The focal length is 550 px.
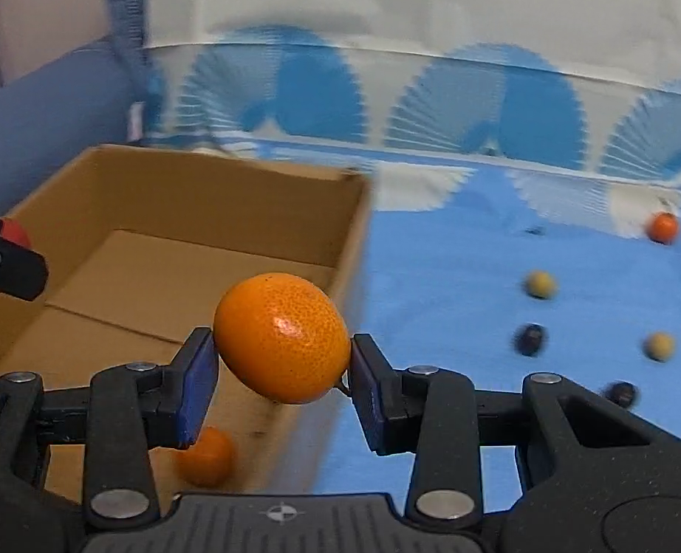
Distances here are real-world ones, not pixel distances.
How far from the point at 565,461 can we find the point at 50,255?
48.9 cm

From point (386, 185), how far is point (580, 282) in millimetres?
265

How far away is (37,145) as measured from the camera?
0.53 meters

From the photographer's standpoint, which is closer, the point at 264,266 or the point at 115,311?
the point at 115,311

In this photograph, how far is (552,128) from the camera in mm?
673

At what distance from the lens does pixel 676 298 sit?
502 millimetres

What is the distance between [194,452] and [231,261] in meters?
0.24

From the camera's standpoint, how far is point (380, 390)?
108mm

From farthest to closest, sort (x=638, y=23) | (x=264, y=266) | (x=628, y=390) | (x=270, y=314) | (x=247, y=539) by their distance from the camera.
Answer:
(x=638, y=23) > (x=264, y=266) > (x=628, y=390) > (x=270, y=314) > (x=247, y=539)

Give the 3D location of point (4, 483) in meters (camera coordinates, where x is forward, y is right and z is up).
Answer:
(0.057, -0.041, -0.027)

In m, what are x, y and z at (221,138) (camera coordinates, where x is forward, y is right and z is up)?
(0.739, -0.163, 0.190)

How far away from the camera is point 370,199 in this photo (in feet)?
1.43

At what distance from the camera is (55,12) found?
0.90 meters

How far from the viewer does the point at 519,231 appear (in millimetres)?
598

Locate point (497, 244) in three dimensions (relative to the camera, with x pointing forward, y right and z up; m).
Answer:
(0.582, 0.170, 0.032)

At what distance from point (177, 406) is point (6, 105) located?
62.7 cm

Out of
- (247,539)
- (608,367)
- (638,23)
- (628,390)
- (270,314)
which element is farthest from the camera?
(638,23)

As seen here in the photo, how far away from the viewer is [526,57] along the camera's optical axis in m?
0.64

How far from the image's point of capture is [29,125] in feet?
1.76

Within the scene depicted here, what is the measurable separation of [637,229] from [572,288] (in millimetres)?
152

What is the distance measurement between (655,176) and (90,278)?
2.339 ft

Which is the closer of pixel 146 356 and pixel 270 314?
pixel 270 314

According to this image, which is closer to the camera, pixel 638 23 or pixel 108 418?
pixel 108 418
